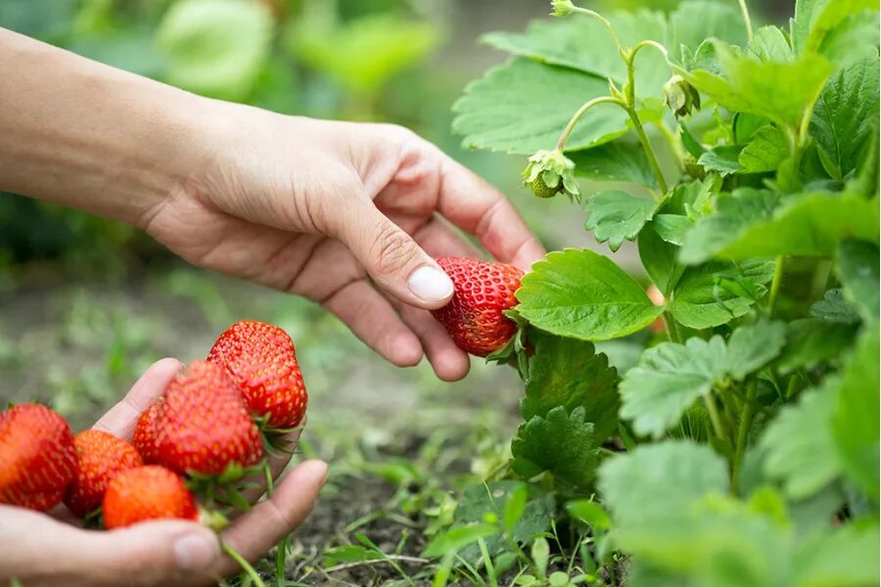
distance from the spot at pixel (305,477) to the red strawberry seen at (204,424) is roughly 50 mm
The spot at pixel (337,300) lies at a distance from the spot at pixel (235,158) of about 113 mm.
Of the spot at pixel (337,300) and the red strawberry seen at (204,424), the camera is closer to the red strawberry seen at (204,424).
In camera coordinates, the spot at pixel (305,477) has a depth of 641 mm.
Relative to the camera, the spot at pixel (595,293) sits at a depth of 687 mm.
